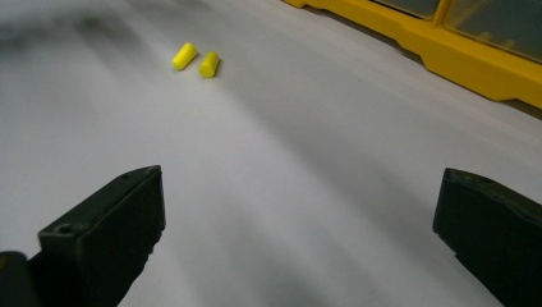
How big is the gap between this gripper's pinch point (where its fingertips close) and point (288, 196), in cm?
4.7

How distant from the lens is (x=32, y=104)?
0.771 feet

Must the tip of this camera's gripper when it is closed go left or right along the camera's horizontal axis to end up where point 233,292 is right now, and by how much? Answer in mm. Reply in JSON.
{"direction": "left", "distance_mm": 26}

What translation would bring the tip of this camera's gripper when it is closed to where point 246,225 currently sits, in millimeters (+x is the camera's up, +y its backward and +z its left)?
(-32, -36, 22)

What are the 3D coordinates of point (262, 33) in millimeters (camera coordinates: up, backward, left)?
(112, -259, 7)

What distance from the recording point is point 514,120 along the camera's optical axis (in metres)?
0.168

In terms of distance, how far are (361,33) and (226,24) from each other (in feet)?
0.424

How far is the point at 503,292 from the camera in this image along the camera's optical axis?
6.7 cm

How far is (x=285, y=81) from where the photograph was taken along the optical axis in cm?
21.5

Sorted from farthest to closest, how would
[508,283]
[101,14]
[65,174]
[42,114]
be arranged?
[101,14] > [42,114] > [65,174] > [508,283]

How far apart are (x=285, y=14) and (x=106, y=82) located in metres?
0.178

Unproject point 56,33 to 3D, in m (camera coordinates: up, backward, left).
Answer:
(0.134, -0.308, 0.239)

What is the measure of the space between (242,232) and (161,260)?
0.043 meters

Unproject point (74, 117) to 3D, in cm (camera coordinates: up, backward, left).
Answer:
(2.9, -21.8, 15.5)

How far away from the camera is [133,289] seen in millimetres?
135

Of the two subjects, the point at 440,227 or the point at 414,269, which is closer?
the point at 440,227

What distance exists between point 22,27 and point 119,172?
11.46 inches

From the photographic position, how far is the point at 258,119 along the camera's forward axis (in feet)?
0.634

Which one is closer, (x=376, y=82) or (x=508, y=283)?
(x=508, y=283)

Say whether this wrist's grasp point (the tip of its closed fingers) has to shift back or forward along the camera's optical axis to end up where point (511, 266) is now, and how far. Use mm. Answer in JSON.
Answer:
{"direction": "back", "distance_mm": 47}

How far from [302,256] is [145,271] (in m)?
0.079

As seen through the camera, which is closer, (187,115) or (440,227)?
(440,227)

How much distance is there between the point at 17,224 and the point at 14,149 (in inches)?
2.81

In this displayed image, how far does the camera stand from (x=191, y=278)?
0.443ft

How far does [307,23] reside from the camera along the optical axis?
26.0cm

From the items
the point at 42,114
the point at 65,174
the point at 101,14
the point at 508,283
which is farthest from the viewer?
the point at 101,14

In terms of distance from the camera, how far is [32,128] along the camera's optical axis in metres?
0.216
